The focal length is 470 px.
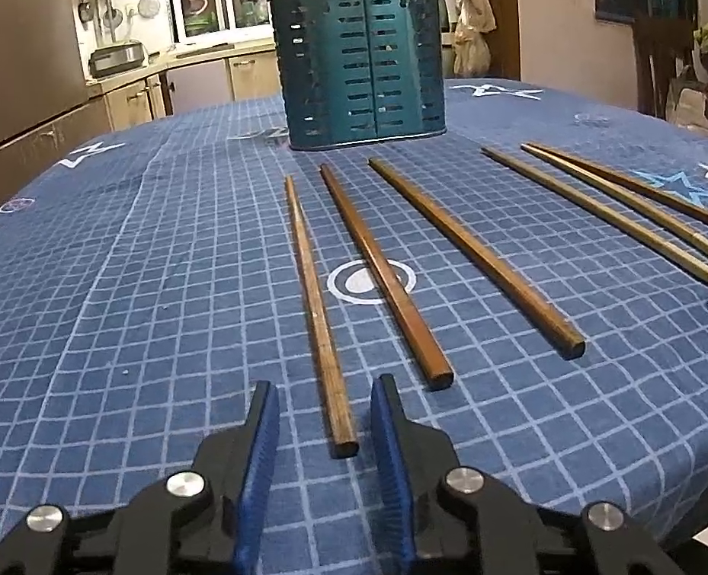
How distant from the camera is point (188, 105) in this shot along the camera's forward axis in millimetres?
2745

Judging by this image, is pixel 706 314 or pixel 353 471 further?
pixel 706 314

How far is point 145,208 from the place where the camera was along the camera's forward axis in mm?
316

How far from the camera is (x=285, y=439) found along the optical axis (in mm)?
127

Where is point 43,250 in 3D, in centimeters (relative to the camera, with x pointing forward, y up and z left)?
(26.9, 2.5, 21.1)

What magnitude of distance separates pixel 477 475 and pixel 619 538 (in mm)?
30

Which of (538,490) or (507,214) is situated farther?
(507,214)

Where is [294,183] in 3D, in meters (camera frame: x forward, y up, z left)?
(0.324, 0.074, 0.042)

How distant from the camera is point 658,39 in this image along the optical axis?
55.54 inches

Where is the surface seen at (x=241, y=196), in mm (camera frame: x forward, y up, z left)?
(309, 62, 76)

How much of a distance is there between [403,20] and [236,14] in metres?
3.379

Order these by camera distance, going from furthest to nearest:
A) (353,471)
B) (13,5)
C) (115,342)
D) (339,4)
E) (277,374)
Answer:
(13,5), (339,4), (115,342), (277,374), (353,471)

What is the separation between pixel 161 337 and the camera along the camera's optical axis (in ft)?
0.572

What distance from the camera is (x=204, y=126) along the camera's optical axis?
583 mm

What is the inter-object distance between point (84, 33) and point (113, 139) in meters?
2.650

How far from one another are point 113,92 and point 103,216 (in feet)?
4.986

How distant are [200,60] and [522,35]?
2142 millimetres

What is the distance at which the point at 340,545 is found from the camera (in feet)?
0.317

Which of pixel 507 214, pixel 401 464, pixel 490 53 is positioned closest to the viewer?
pixel 401 464

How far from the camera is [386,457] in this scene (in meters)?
0.099

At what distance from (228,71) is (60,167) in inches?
100.26

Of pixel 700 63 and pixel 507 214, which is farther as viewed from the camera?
pixel 700 63

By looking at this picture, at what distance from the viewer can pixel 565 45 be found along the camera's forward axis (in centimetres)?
137.1
